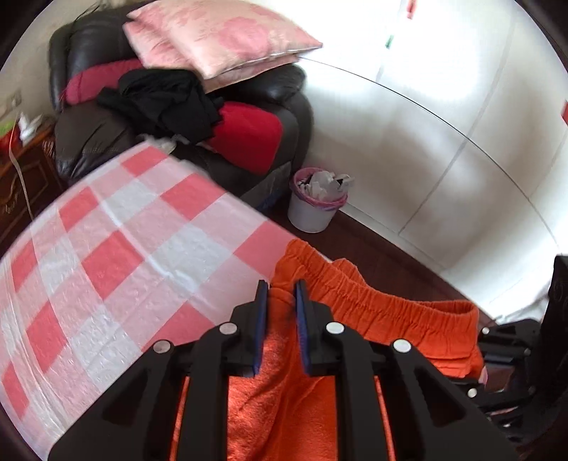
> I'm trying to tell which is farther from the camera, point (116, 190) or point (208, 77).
Point (208, 77), I'd say.
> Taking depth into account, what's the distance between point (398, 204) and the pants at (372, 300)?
My estimate is 919 mm.
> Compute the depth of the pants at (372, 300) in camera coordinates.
Looks like 124 mm.
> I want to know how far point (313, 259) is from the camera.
It's about 129 mm away.
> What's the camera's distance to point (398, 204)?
Estimated at 897 mm.
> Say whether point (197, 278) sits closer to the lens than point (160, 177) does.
yes
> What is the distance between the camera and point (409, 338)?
The camera is 114 mm from point (409, 338).
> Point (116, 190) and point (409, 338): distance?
It comes to 319 mm.
